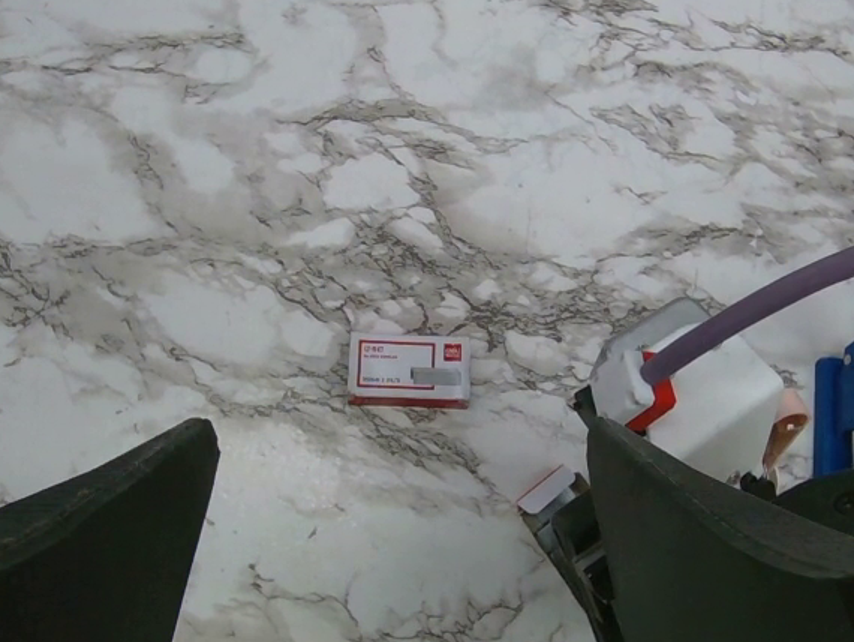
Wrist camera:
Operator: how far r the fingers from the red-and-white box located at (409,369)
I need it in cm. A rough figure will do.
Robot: 21 centimeters.
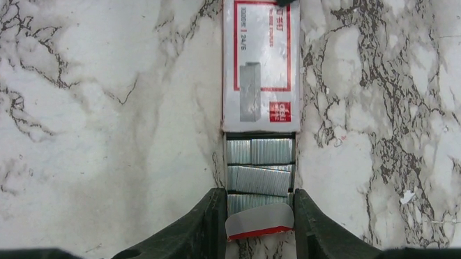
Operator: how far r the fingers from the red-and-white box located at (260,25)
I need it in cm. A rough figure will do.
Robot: 8 centimeters.
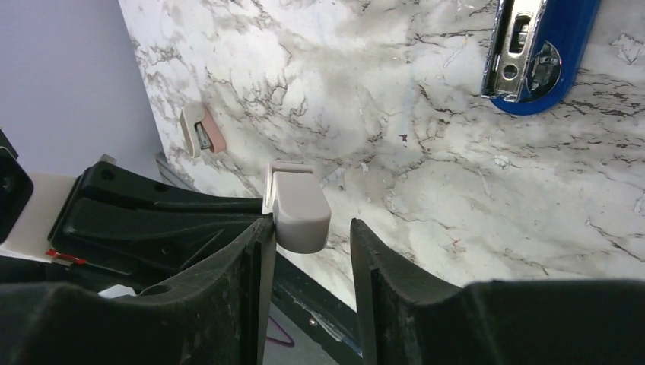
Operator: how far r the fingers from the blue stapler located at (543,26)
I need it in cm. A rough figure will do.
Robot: 12 centimeters.
